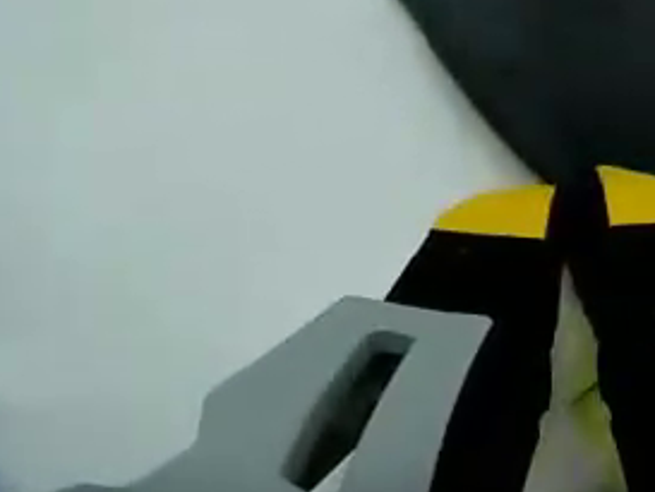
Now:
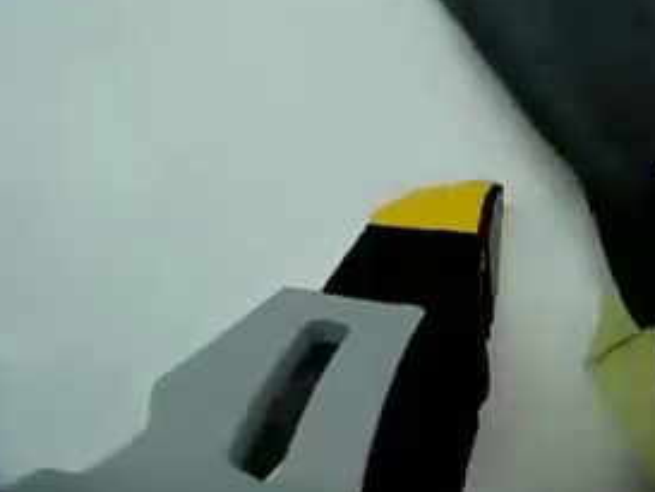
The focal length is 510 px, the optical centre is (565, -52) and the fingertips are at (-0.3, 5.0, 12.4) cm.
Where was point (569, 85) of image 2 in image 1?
[538, 87]
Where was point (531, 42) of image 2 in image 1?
[499, 44]
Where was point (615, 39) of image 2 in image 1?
[593, 36]
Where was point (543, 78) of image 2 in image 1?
[508, 81]
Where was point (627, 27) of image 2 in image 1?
[606, 22]
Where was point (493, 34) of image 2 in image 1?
[458, 40]
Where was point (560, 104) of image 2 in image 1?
[522, 107]
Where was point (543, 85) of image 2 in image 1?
[506, 89]
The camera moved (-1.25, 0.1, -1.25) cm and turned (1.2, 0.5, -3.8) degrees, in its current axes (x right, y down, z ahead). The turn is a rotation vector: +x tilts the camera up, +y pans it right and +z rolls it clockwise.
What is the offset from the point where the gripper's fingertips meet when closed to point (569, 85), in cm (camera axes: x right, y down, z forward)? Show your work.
In image 1: (538, 87)
Lens distortion: small
With the camera's turn undone = (538, 87) rotated by (-1.2, -0.5, 3.8) degrees = (524, 96)
Shift in x = 524 - 569 = -45 px
Pixels from centre = 524 - 565 = -41 px
Depth = (focal length * move right - pixels from centre * move ahead) / shift = (510 * (-1.25) - (-41) * (-1.25)) / (-45) = (-637.5 - 51.25) / (-45) = -688.75 / (-45) = 15.3 cm
Right of the camera = (x - centre x) * depth / focal length = (569 - 565) * 15.3 / 510 = 0.1 cm
Down from the camera = (y - centre y) * depth / focal length = (85 - (-52)) * 15.3 / 510 = 4.1 cm
From the fingertips = (right, down, depth) - fingertips = (0.1, 4.1, 15.3) - (-0.3, 5.0, 12.4) = (0.4, -0.9, 2.9) cm
Between the fingers? no
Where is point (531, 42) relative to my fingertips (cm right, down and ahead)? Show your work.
In image 1: (499, 44)
Lens distortion: small
With the camera's turn undone = (499, 44) rotated by (-1.2, -0.5, 3.8) degrees = (488, 50)
Shift in x = 488 - 531 = -43 px
Pixels from centre = 488 - 565 = -77 px
Depth = (focal length * move right - pixels from centre * move ahead) / shift = (510 * (-1.25) - (-77) * (-1.25)) / (-43) = (-637.5 - 96.25) / (-43) = -733.75 / (-43) = 17.1 cm
Right of the camera = (x - centre x) * depth / focal length = (531 - 565) * 17.1 / 510 = -1.1 cm
Down from the camera = (y - centre y) * depth / focal length = (42 - (-52)) * 17.1 / 510 = 3.2 cm
From the fingertips = (right, down, depth) - fingertips = (-1.1, 3.2, 17.1) - (-0.3, 5.0, 12.4) = (-0.8, -1.8, 4.7) cm
Between the fingers? no
